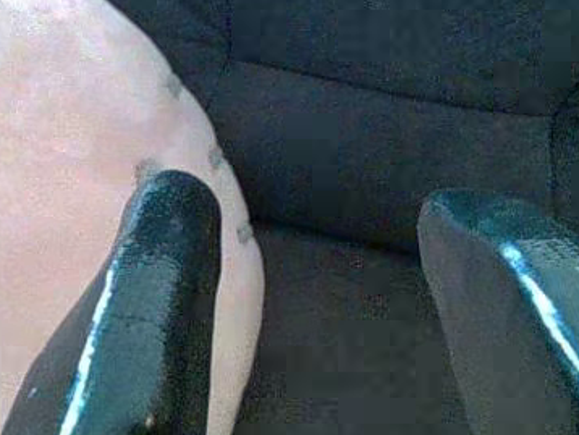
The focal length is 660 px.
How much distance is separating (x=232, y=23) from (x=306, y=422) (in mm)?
238

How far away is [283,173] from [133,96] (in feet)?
0.618

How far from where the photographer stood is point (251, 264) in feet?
1.126

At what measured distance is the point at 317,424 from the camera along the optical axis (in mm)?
355

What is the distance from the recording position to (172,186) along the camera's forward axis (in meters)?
0.095

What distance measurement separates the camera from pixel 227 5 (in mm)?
392

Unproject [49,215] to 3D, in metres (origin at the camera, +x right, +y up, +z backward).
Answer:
(-0.081, 0.000, -0.213)

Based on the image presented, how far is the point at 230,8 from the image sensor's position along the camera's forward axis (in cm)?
39.2

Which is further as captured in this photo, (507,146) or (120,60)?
(507,146)

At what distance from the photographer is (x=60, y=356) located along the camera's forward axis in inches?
2.37

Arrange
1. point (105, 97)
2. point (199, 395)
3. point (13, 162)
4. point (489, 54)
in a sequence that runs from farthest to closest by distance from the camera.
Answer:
point (489, 54) > point (105, 97) > point (13, 162) > point (199, 395)

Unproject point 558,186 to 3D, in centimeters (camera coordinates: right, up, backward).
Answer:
(16.6, 1.9, -41.7)

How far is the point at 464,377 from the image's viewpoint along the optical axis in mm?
90

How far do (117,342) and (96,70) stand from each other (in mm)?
197

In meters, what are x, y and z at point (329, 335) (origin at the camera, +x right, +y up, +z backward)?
(0.023, -0.071, -0.399)

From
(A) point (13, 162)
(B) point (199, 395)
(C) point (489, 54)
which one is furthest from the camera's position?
(C) point (489, 54)

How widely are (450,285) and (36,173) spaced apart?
0.161 m

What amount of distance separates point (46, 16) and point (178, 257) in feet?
0.591

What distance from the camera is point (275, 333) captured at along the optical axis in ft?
1.291

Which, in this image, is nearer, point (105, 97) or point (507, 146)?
point (105, 97)

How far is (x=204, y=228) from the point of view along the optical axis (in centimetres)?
8.6
